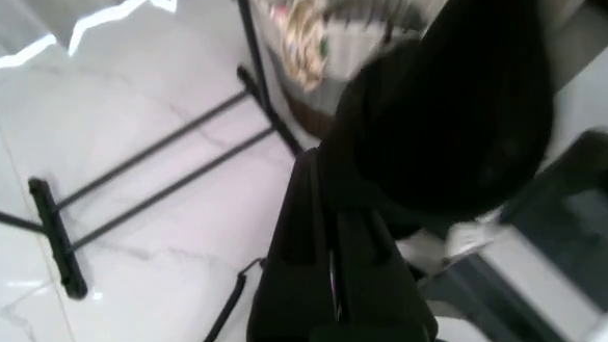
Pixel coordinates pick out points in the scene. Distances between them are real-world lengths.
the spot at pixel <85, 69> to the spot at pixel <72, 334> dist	35.0 inches.
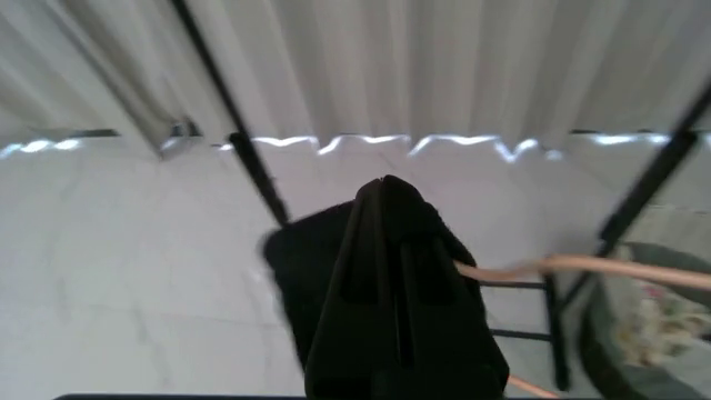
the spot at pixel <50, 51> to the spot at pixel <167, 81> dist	15.9 inches.
